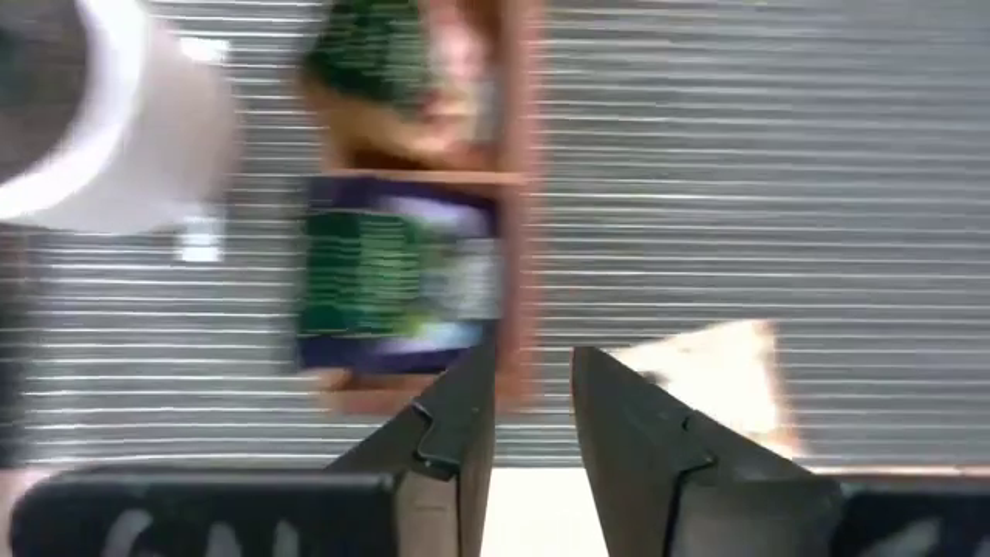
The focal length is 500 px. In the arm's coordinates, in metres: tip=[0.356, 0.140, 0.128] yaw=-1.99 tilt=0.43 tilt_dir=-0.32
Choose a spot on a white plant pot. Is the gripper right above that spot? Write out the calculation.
White plant pot: pixel (139, 164)
Going straight down, the gripper lands at: (536, 351)
Offset right in the picture ≈ -0.134 m
Offset up in the picture ≈ 0.065 m
Picture right, in the arm's axes = (cos(yaw), sin(yaw)) = (cos(-1.99), sin(-1.99)) = (-0.407, -0.913)
Picture up, in the arm's axes = (-sin(yaw), cos(yaw)) = (0.913, -0.407)
Move = offset right * picture right + offset up * picture up = -0.134 * (-0.407, -0.913) + 0.065 * (0.913, -0.407) = (0.114, 0.096) m
Goal = tip + move = (0.356, 0.140) + (0.114, 0.096) = (0.470, 0.236) m
Distance to move = sqrt(0.114^2 + 0.096^2) = 0.149 m
Lined up (within 0.02 m)? 0.149 >= 0.02, so no
